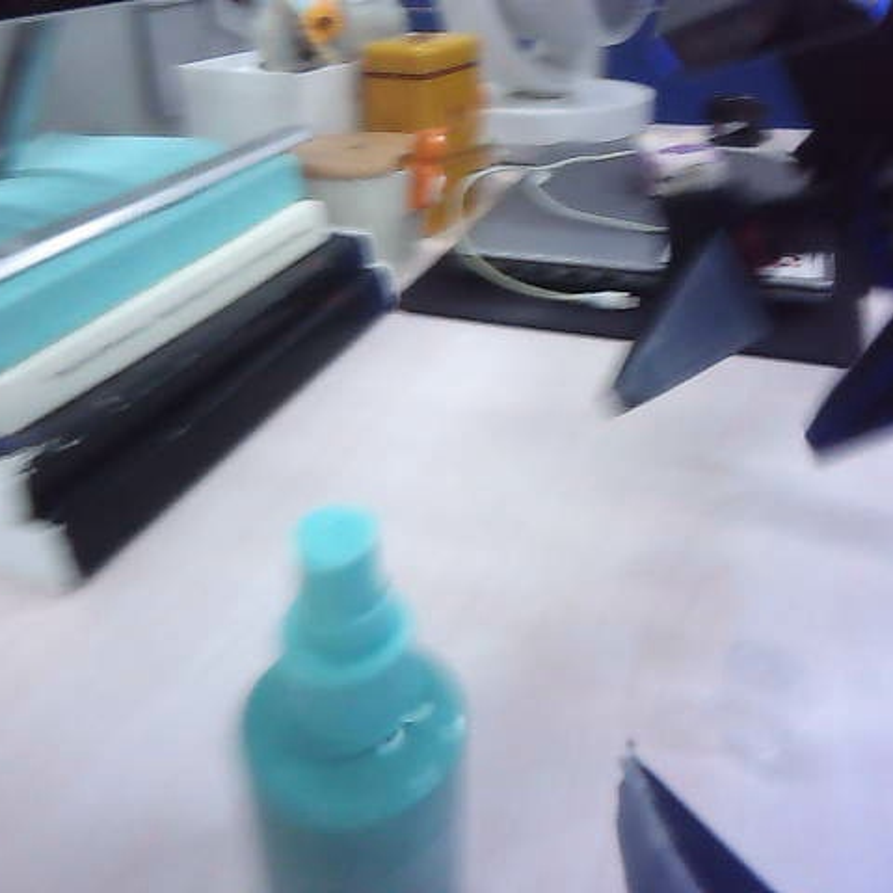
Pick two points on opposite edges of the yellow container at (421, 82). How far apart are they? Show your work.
Real size ≈ 9.5 cm
Edges: (363, 93), (480, 93)
Apparent size = 480 − 363 = 117 px
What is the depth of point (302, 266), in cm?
47.2
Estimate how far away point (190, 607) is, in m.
0.31
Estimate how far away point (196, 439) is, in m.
0.38
